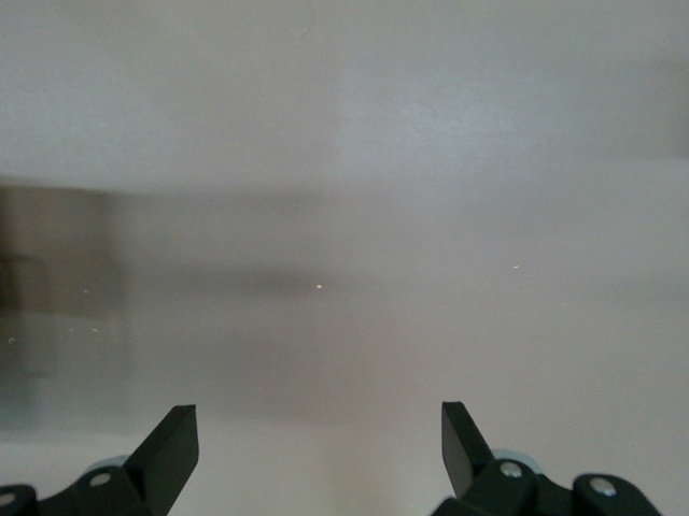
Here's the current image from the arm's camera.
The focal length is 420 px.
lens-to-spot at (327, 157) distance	0.493 m
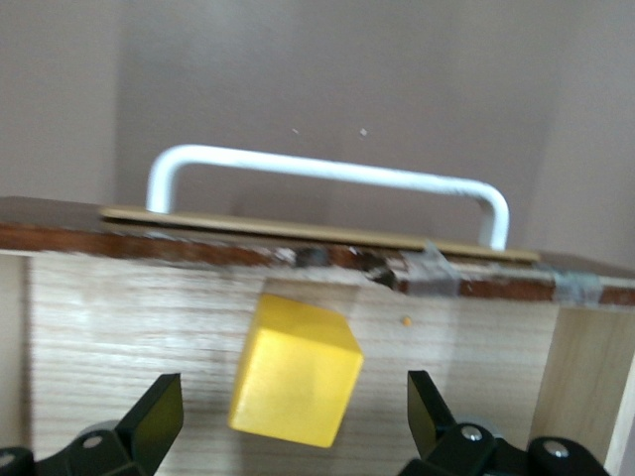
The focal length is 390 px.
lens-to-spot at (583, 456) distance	0.093 m
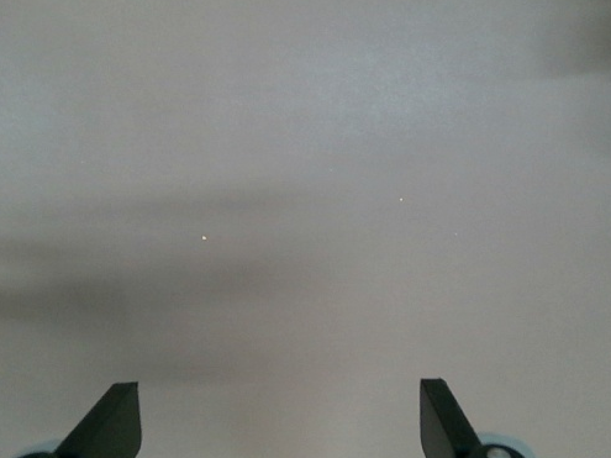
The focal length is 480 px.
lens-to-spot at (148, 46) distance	0.547 m
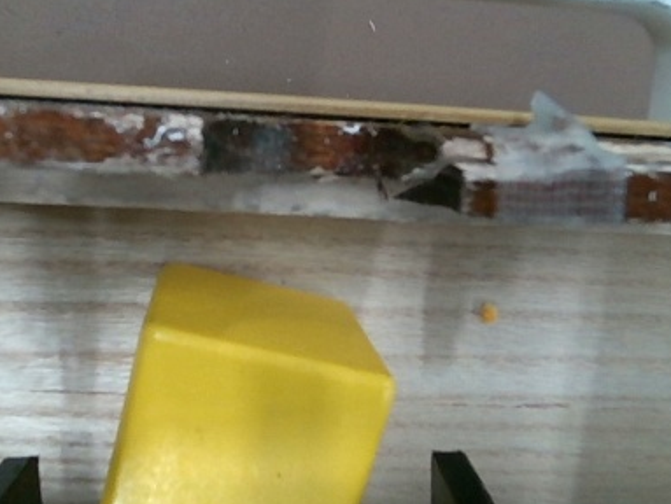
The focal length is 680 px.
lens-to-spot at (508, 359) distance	0.188 m
